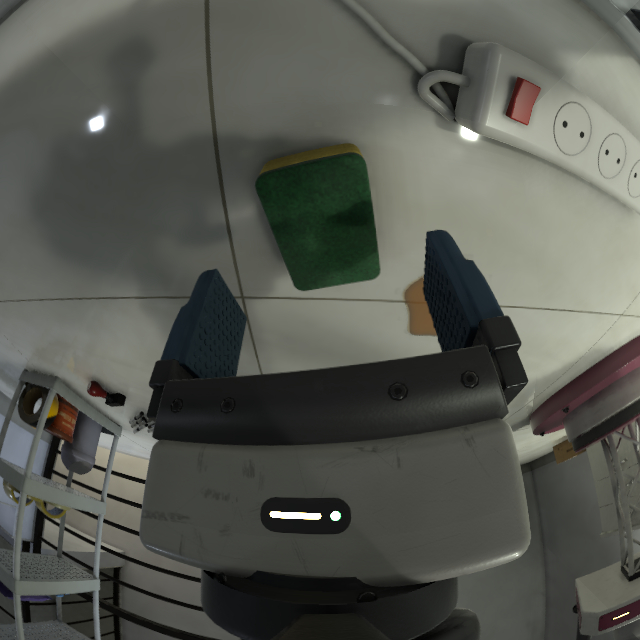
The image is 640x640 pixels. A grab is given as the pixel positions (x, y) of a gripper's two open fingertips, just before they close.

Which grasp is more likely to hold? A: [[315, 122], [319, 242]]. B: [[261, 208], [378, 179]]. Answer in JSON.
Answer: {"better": "B", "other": "finger_hits_object"}

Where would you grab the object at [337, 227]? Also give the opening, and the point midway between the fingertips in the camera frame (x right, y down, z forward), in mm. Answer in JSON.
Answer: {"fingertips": [[265, 227], [385, 204]], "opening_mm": 87, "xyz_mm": [3, -74, 185]}

